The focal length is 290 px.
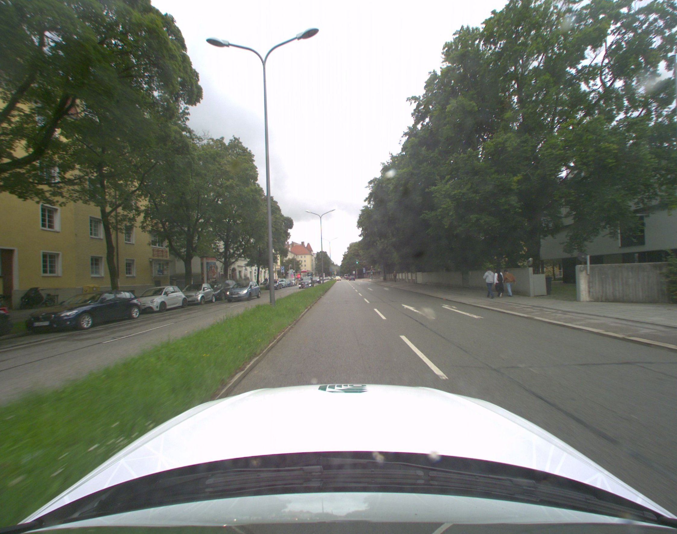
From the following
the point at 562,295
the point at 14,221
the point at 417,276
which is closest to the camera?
the point at 562,295

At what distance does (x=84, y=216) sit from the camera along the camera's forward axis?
2257 cm

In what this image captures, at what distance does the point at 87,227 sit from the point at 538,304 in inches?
1189

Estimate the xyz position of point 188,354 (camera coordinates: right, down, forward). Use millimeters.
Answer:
(-2196, 1265, 4264)

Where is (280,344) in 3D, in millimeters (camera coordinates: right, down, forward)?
(-1300, 1734, 6568)

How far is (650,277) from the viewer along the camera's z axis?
12.6m

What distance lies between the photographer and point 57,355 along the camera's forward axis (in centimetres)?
687

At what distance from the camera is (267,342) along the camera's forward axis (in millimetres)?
6083

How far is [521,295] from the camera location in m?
16.4

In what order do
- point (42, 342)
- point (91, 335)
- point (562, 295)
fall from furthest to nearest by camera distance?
point (562, 295) > point (91, 335) > point (42, 342)

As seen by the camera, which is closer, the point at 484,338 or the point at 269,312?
the point at 484,338

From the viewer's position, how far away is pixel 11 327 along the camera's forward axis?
333 inches

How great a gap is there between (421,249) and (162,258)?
2948 cm

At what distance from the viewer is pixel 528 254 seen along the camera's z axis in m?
18.0

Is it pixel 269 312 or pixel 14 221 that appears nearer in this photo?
pixel 269 312

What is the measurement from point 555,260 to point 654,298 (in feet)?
86.8

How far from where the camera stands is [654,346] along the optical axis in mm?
5895

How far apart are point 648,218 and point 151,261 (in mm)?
41601

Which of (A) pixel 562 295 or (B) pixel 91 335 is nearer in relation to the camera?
(B) pixel 91 335

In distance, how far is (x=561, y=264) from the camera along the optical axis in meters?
36.7

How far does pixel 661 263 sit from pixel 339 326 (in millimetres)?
14495

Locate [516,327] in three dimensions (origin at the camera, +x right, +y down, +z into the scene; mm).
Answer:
(5053, 1688, 8265)

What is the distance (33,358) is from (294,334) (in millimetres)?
5931
